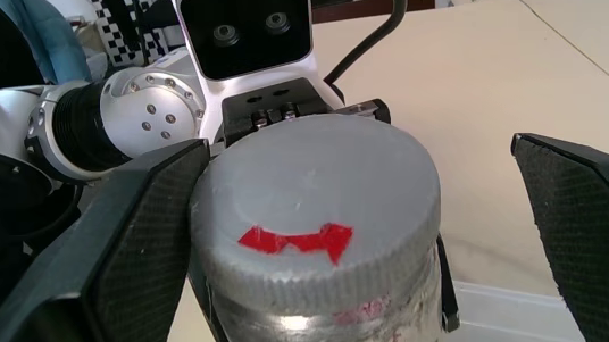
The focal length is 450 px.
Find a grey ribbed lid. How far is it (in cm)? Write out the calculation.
Location: (299, 175)
Edges: (191, 214), (439, 214)
Apparent span = 439 - 191 = 248 px
Physical span ~ 4.6 cm
Depth = focal length * physical span / apparent span = 450 * 4.6 / 248 = 8.3 cm
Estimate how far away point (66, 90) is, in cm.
28.2
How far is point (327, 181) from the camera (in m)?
0.09
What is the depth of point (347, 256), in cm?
7.0
